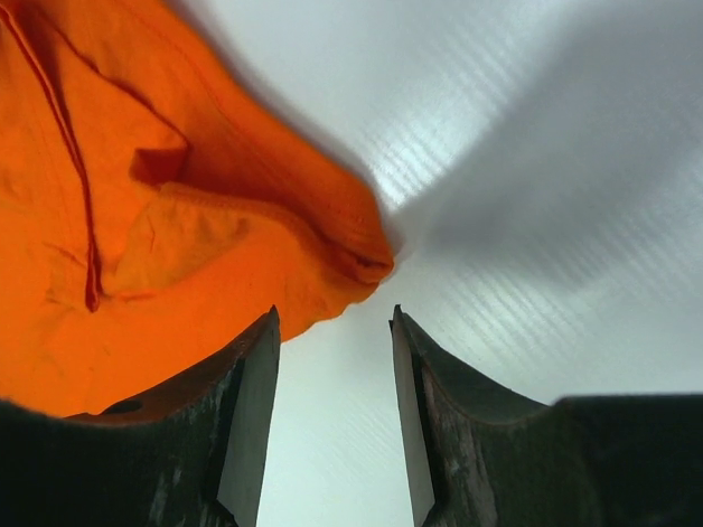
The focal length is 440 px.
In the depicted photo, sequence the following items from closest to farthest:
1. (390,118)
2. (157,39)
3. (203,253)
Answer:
1. (390,118)
2. (157,39)
3. (203,253)

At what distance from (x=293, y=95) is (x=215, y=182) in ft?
0.198

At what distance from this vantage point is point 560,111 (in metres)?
0.128

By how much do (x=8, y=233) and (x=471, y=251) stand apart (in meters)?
0.296

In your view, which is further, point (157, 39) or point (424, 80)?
point (157, 39)

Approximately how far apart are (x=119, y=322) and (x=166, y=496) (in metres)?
0.244

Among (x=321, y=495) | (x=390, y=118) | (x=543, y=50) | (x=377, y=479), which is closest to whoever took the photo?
(x=543, y=50)

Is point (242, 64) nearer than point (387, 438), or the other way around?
point (242, 64)

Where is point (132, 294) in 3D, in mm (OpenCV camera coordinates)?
(-127, 18, 255)

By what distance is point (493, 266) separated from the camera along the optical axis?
15.8 cm

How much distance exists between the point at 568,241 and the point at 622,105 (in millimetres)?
43

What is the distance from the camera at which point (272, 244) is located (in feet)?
0.647

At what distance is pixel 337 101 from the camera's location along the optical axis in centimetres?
15.9

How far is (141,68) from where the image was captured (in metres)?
0.195

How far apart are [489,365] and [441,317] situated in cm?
2.8

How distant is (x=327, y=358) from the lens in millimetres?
217

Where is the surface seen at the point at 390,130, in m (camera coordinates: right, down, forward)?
(0.014, -0.047, 0.155)

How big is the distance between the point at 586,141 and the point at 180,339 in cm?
22.5

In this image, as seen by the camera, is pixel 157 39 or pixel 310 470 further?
pixel 310 470

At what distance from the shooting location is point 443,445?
6.6 cm

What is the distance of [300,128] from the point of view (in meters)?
0.170

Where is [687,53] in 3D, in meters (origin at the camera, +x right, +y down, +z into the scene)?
(0.086, -0.054, 0.110)

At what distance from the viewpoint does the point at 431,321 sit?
181mm
